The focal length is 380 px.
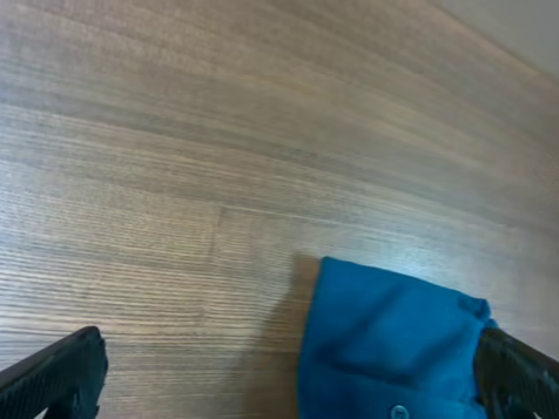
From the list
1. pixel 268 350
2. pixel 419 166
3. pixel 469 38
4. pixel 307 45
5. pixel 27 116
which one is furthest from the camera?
pixel 469 38

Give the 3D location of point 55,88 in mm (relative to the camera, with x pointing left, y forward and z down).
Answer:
(146, 254, -79)

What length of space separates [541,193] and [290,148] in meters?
0.37

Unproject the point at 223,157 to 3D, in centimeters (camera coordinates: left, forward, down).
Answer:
(4.3, 29.7, -4.0)

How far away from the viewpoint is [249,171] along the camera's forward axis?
0.30 metres

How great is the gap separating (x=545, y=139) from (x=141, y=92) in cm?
50.7

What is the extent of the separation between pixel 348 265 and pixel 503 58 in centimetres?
36.7

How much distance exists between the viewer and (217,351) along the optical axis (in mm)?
276

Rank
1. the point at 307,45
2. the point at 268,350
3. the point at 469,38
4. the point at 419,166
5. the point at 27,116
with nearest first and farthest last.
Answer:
the point at 27,116 < the point at 268,350 < the point at 307,45 < the point at 419,166 < the point at 469,38

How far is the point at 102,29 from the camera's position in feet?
0.89

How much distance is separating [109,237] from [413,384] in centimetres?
26.0

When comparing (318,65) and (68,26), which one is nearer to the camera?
(68,26)

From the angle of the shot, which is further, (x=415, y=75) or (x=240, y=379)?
(x=415, y=75)

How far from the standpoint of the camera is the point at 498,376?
0.270 ft

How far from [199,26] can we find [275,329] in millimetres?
246

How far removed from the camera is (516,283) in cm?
43.2

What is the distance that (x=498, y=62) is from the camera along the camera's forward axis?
472 mm

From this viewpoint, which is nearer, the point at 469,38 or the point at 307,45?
the point at 307,45

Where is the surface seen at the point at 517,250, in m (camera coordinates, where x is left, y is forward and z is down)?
(-0.283, 0.440, 0.049)

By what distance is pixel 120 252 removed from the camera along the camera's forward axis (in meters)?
0.26

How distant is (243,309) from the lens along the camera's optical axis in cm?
28.8

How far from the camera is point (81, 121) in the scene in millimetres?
258

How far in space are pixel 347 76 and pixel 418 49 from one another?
0.363 ft
